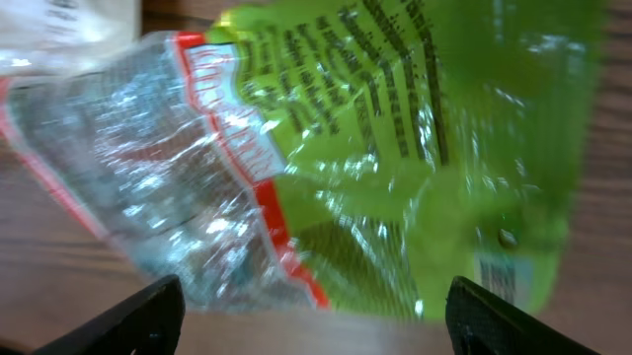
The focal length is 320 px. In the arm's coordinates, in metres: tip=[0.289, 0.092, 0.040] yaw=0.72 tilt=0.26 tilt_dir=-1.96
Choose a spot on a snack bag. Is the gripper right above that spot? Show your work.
Snack bag: pixel (350, 132)
Spot straight below the gripper: (340, 201)
Gap right in the image ≈ 0.002 m
Gap up in the image ≈ 0.033 m
Image right, in the arm's axes = (cos(yaw), sin(yaw)) = (cos(0.72), sin(0.72)) = (0.752, 0.659)
Image up, in the arm's axes = (-sin(yaw), cos(yaw)) = (-0.659, 0.752)
Move = gap right × image right + gap up × image up = 0.002 × (0.752, 0.659) + 0.033 × (-0.659, 0.752) = (-0.020, 0.026) m
New position = tip + move = (0.289, 0.092) + (-0.020, 0.026) = (0.269, 0.118) m
Distance to move = √((-0.020)² + 0.026²) = 0.033 m
Lined up (within 0.02 m)? 0.033 ≥ 0.02, so no
